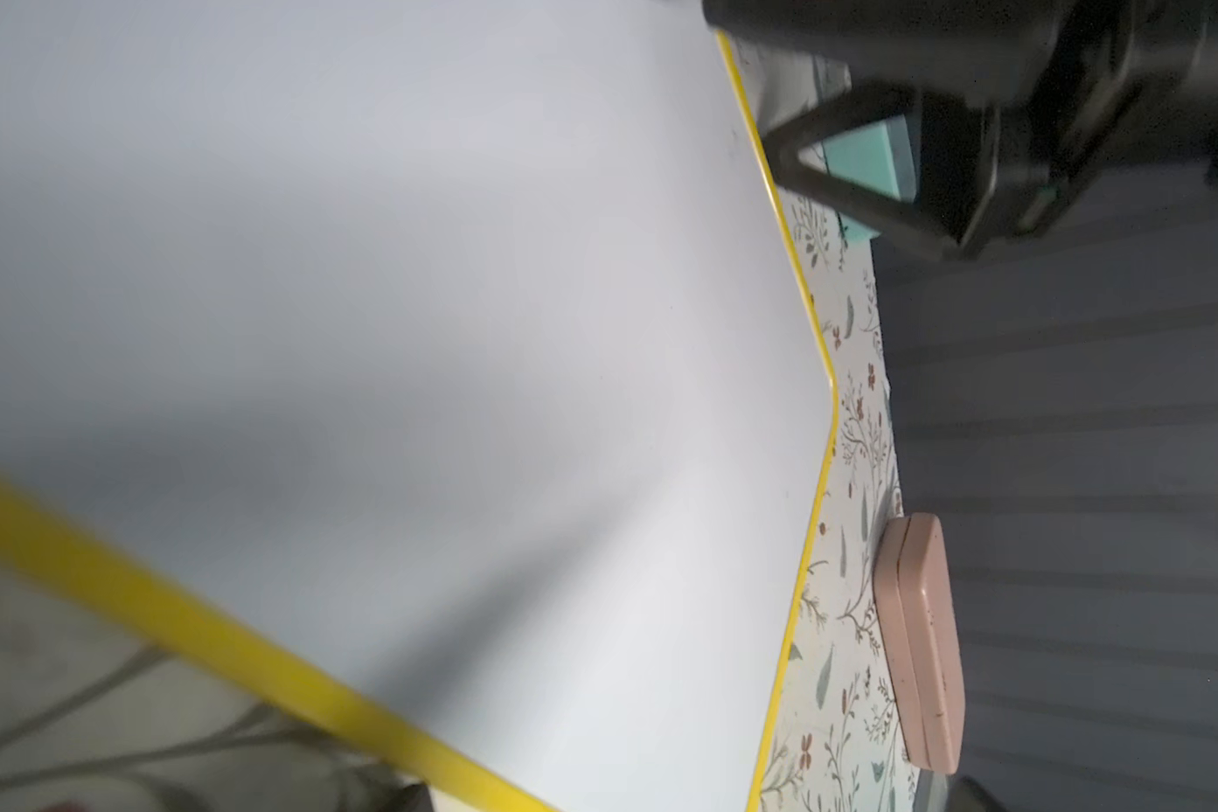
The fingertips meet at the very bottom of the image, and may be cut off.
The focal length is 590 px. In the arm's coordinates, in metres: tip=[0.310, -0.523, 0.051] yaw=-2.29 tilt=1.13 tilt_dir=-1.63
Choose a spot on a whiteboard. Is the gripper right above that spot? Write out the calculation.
Whiteboard: at (318, 260)
Where the gripper would land: (518, 767)
Offset right in the picture ≈ -0.045 m
Offset up in the picture ≈ 0.077 m
Picture right, in the arm's axes = (cos(yaw), sin(yaw)) = (cos(-2.29), sin(-2.29)) = (-0.659, -0.752)
Picture up, in the arm's axes = (-sin(yaw), cos(yaw)) = (0.752, -0.659)
Move = offset right × picture right + offset up × picture up = -0.045 × (-0.659, -0.752) + 0.077 × (0.752, -0.659) = (0.088, -0.017) m
New position = tip + move = (0.310, -0.523) + (0.088, -0.017) = (0.398, -0.540) m
Distance to move = √(0.088² + (-0.017)²) = 0.090 m
Lined up (within 0.02 m)? 0.090 ≥ 0.02, so no
